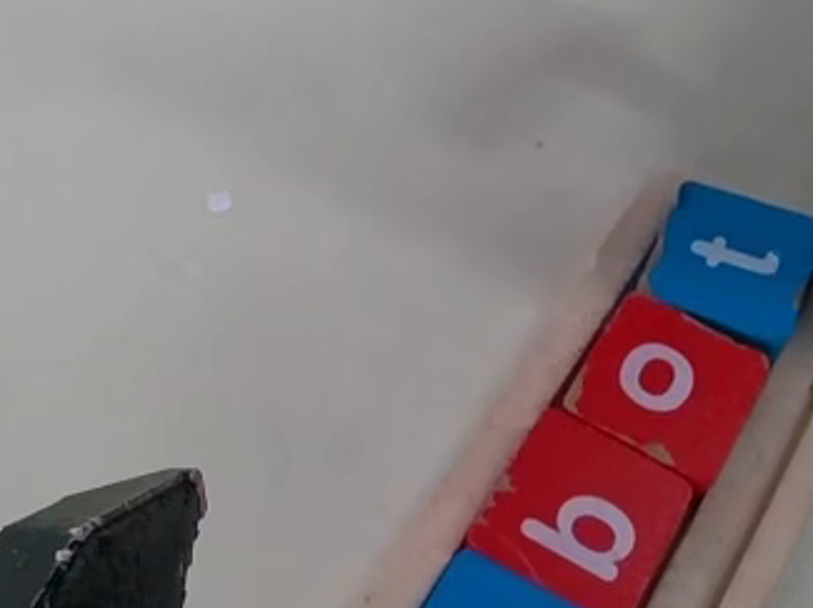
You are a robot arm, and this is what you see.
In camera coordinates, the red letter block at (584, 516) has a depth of 7 inches.
